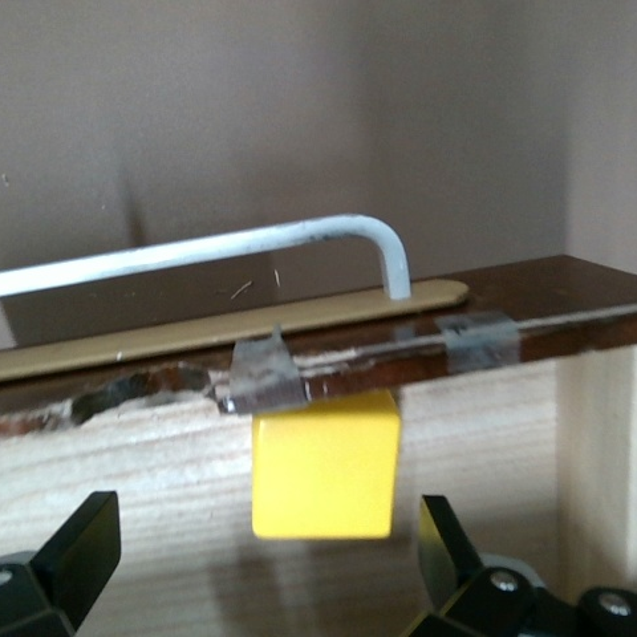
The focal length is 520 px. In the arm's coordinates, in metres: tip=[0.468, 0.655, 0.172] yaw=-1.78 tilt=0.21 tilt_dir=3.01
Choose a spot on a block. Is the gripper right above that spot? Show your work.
Block: at (324, 466)
Going straight down, the gripper lands at: (275, 493)
Gap right in the image ≈ 0.016 m
Gap up in the image ≈ 0.010 m
Image right, in the arm's axes = (cos(yaw), sin(yaw)) = (cos(-1.78), sin(-1.78)) = (-0.208, -0.978)
Image up, in the arm's axes = (-sin(yaw), cos(yaw)) = (0.978, -0.208)
Move = gap right × image right + gap up × image up = 0.016 × (-0.208, -0.978) + 0.010 × (0.978, -0.208) = (0.006, -0.018) m
Goal = tip + move = (0.468, 0.655) + (0.006, -0.018) = (0.474, 0.637) m
Length of the move = √(0.006² + (-0.018)²) = 0.019 m
Lined up (within 0.02 m)? 0.019 < 0.02, so yes
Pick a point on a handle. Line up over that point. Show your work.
Handle: at (146, 266)
Going straight down, the gripper lands at: (275, 493)
Gap right in the image ≈ -0.040 m
Gap up in the image ≈ 0.073 m
Image right, in the arm's axes = (cos(yaw), sin(yaw)) = (cos(-1.78), sin(-1.78)) = (-0.208, -0.978)
Image up, in the arm's axes = (-sin(yaw), cos(yaw)) = (0.978, -0.208)
Move = gap right × image right + gap up × image up = -0.040 × (-0.208, -0.978) + 0.073 × (0.978, -0.208) = (0.080, 0.024) m
Goal = tip + move = (0.468, 0.655) + (0.080, 0.024) = (0.548, 0.679) m
Length of the move = √(0.080² + 0.024²) = 0.084 m
Lined up before moving (within 0.02 m)? 0.084 ≥ 0.02, so no
